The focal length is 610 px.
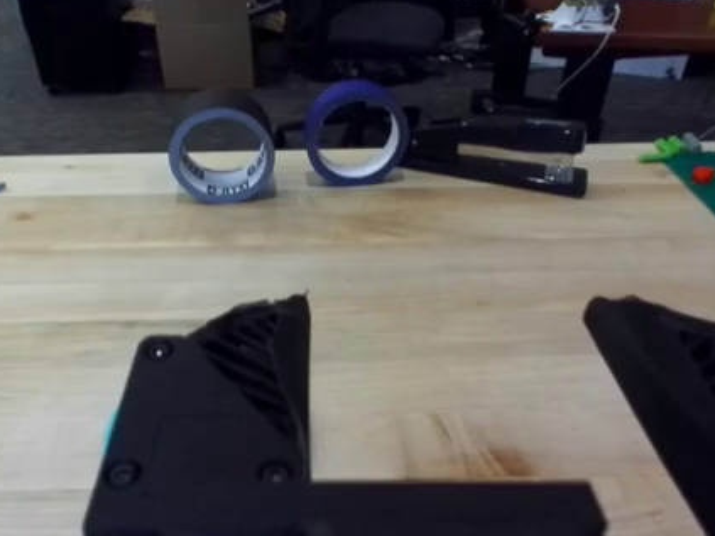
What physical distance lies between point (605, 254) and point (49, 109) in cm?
302.8

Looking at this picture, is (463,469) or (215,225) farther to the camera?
(215,225)

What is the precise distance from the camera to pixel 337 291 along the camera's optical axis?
46.7 cm

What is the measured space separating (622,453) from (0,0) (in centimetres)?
556.7

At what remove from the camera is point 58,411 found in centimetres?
36.3

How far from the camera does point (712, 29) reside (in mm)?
1409

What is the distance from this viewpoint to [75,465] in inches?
13.14

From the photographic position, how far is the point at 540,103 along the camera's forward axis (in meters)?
2.71

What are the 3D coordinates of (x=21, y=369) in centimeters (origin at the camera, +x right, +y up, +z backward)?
(-22.1, -6.7, -39.0)

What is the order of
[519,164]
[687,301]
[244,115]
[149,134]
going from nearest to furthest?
[687,301]
[244,115]
[519,164]
[149,134]

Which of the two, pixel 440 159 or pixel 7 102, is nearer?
pixel 440 159

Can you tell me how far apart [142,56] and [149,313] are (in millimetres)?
3448

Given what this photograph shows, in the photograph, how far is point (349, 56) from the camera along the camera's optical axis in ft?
6.97

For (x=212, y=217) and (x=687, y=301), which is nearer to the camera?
(x=687, y=301)

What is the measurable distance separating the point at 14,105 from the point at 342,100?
300.1cm

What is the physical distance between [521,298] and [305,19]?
73.13 inches

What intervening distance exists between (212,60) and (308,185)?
262.2 centimetres

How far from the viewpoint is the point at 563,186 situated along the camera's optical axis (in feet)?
1.93

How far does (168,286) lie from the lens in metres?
0.46

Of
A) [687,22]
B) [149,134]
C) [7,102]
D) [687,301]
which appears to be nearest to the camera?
[687,301]

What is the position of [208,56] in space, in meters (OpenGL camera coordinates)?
(-0.726, 1.030, -2.948)

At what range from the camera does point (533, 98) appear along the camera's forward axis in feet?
8.99

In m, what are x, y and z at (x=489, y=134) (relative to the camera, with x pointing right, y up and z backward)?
(0.122, 0.125, -0.588)
